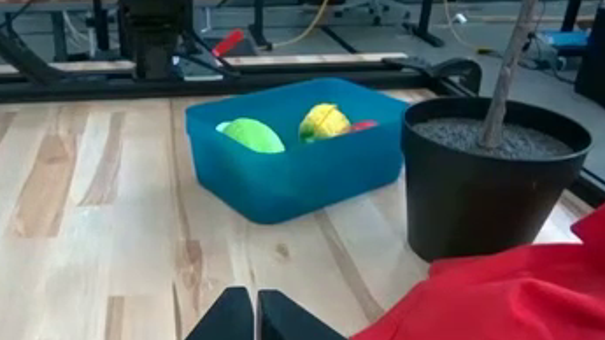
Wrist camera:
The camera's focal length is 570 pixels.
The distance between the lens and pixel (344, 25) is 492.8 cm.
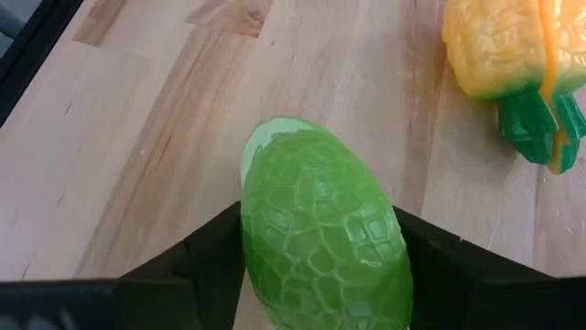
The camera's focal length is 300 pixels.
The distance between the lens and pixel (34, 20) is 14.7 cm.
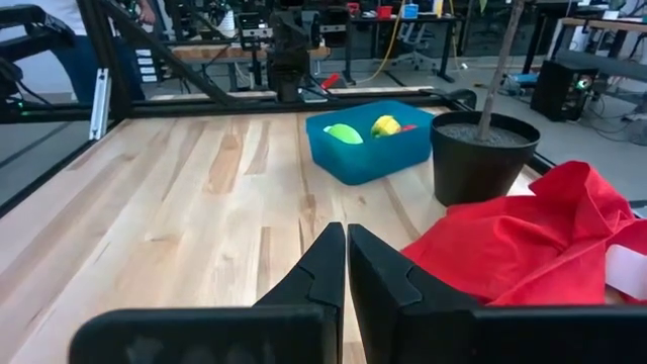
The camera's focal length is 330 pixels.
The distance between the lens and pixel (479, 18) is 483.3 cm.
